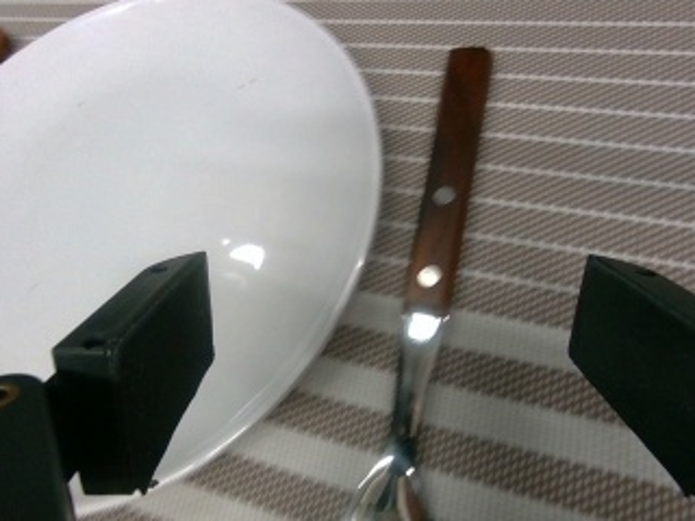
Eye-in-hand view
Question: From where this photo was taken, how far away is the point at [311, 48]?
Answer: Maybe 6.8 inches.

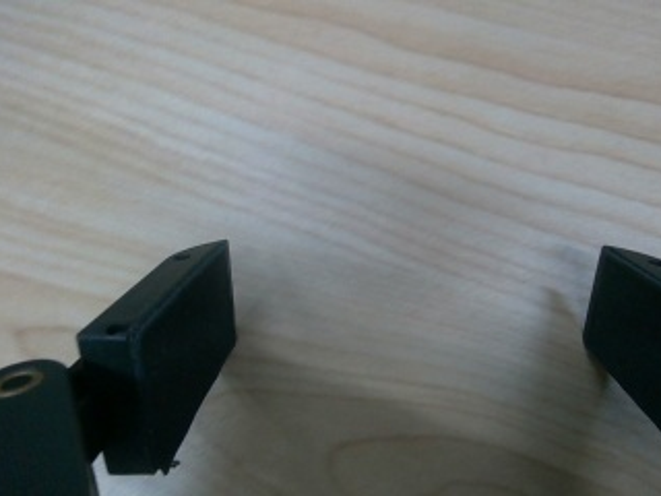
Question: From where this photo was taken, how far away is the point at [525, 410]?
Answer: Maybe 3.7 inches.

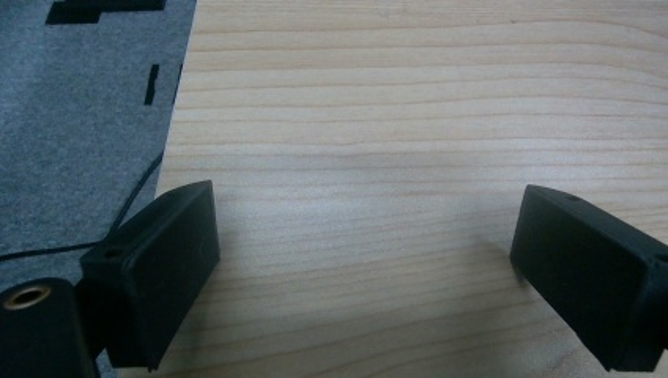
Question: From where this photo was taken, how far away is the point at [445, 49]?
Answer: Maybe 6.6 inches.

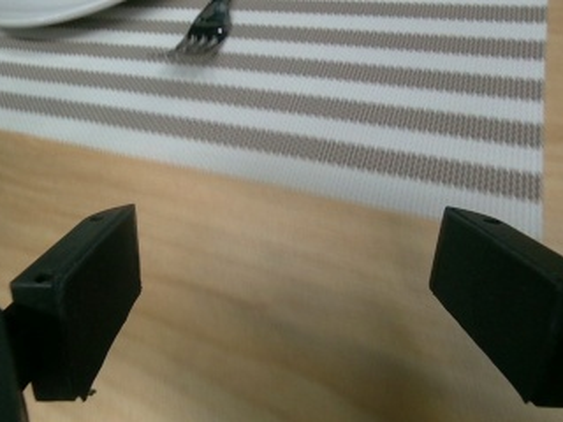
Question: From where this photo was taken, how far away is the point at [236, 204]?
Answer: Maybe 5.9 inches.

